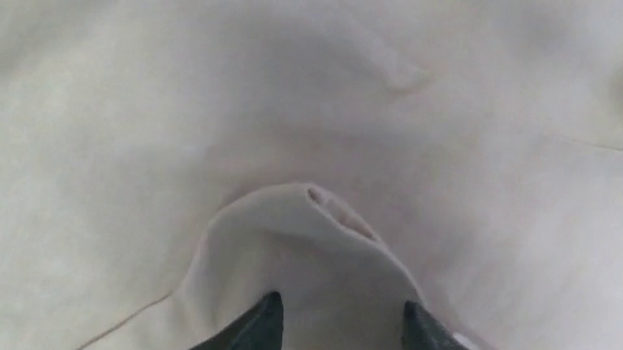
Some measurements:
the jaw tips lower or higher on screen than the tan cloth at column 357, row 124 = lower
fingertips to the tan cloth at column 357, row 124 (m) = 0.06
